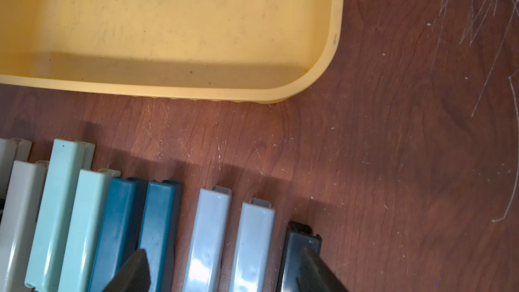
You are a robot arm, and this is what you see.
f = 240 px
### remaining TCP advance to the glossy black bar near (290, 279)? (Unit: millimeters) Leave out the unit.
51

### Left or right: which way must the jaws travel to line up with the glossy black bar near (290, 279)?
right

